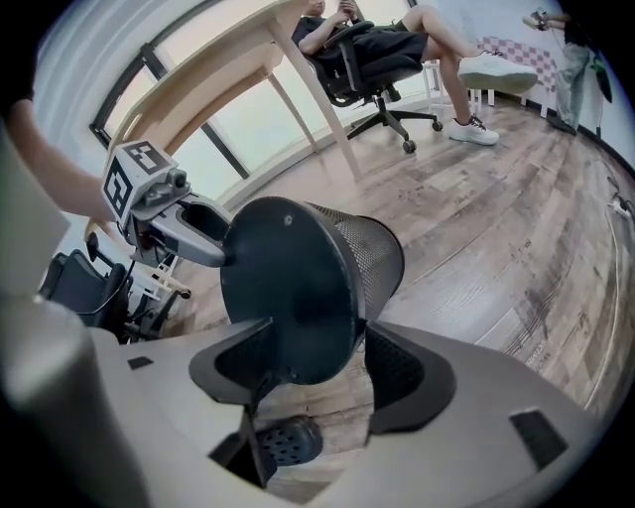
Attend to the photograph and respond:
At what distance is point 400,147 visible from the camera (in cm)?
69.2

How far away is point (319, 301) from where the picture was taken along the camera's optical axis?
0.093 metres

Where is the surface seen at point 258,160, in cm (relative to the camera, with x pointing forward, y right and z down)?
(125.8, -60.3, -85.8)

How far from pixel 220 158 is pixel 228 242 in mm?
1480

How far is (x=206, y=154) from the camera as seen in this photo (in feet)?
3.310

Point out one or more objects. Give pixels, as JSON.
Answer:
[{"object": "seated person", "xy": [389, 43]}]

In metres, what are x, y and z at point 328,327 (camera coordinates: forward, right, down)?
(0.091, 0.005, 0.052)

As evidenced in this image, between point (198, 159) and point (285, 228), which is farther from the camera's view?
point (198, 159)

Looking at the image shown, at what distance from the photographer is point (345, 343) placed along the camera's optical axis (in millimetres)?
85

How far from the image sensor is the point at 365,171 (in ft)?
2.234

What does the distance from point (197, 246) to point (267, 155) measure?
149.2 cm

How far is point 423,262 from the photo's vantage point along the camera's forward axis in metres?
0.351

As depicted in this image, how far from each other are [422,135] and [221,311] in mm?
1453

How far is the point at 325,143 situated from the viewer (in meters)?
1.068

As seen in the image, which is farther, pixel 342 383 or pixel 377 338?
pixel 342 383

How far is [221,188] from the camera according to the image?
4.244ft

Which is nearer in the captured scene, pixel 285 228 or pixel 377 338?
pixel 377 338

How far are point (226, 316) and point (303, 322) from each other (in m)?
0.612
